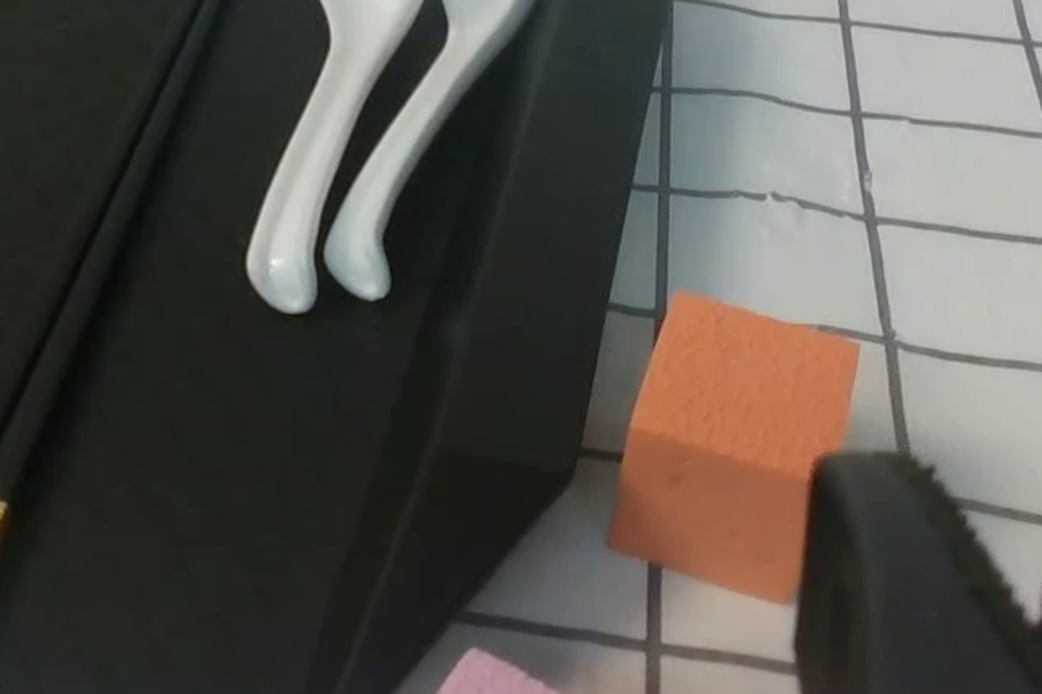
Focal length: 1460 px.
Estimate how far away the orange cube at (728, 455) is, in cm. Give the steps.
Physical span: about 4.9 cm
Edge pixels: (691, 576), (771, 318)
Span in pixels = sqrt((771 - 691)^2 + (576 - 318)^2) = 270 px
Distance = focal length * physical span / span in pixels = 1460 * 4.9 / 270 = 26.5 cm
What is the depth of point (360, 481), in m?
0.28
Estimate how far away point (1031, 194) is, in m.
0.35
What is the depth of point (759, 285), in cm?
32.6
